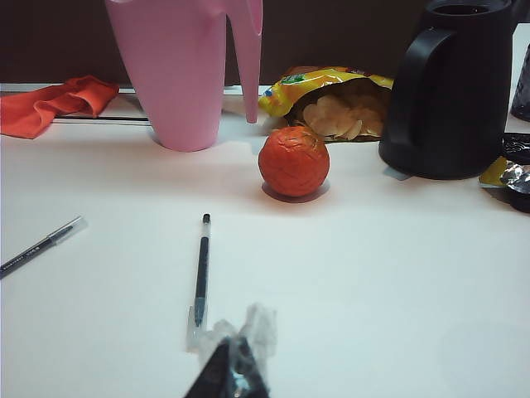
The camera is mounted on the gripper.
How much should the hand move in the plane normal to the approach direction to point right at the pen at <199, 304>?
0.045 meters left, 0.131 meters down
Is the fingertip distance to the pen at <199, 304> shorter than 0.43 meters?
Yes
